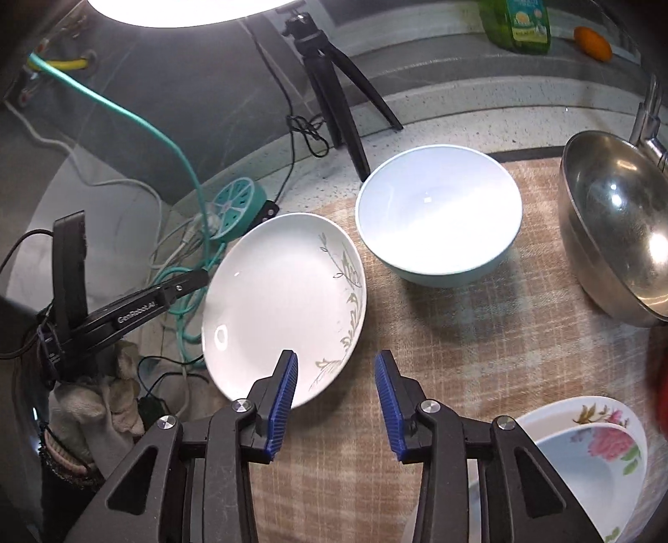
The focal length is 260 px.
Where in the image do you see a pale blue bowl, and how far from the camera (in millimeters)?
(438, 214), 143 millimeters

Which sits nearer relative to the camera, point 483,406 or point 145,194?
point 483,406

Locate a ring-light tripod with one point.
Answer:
(334,95)

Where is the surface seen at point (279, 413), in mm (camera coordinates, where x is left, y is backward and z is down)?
(19, -79, 42)

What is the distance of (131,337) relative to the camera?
13.11 inches

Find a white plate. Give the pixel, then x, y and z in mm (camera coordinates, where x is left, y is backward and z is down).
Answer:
[276,304], at (57, -244, 14)

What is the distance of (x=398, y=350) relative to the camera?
7.11 inches

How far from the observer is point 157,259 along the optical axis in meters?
0.402

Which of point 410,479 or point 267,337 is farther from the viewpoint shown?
point 267,337

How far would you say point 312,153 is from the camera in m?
0.347

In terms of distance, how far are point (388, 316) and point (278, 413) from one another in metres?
0.130

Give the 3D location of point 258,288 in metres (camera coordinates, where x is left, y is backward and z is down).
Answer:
(0.079, -0.257, -0.001)

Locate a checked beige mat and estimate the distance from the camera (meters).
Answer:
(459, 354), 0.159 meters

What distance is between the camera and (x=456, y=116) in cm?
26.6

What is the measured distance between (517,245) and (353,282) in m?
0.137

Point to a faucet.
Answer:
[647,112]

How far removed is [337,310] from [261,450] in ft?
0.502

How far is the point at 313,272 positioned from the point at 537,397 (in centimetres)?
21.3

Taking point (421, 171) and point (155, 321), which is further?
point (155, 321)

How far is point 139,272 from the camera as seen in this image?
369 mm

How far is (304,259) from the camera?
244 millimetres

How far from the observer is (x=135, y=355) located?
0.164 meters

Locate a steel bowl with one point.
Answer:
[617, 225]
